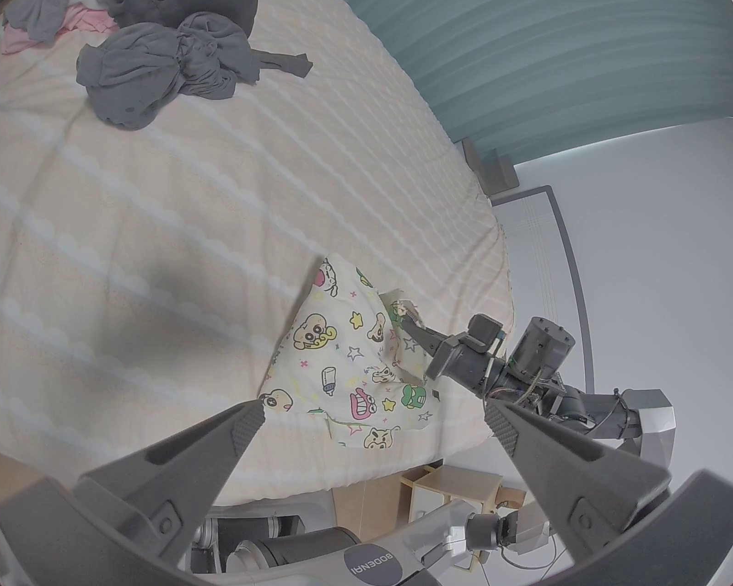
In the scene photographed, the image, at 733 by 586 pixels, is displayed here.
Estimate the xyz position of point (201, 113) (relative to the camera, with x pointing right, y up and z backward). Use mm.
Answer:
(-218, 232, -223)

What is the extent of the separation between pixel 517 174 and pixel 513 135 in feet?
0.957

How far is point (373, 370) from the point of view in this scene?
0.344 m

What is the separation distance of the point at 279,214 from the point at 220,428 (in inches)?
11.50

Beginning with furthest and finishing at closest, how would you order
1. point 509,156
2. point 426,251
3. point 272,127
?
point 509,156 > point 426,251 > point 272,127

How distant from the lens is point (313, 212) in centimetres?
34.9

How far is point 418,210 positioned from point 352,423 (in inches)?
21.47

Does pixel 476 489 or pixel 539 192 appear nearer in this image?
pixel 476 489

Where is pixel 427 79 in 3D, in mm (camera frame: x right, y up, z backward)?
(344, 1234, -1045)

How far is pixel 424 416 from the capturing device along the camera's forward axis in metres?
0.366

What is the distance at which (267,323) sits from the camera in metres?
0.273

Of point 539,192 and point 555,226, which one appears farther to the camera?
point 539,192

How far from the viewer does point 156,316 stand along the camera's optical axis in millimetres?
182

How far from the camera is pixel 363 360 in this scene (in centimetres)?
32.6

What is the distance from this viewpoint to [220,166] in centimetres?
24.5

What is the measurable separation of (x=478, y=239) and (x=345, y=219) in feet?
2.445

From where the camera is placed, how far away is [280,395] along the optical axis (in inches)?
9.38

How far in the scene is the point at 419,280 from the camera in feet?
1.829

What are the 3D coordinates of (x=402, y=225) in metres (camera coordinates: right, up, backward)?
(0.085, 0.158, -0.542)

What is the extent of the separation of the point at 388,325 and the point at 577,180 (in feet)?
5.618

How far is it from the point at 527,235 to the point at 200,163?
5.131 feet

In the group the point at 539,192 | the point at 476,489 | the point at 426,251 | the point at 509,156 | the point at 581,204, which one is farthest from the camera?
the point at 509,156

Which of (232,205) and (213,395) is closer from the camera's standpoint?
(213,395)
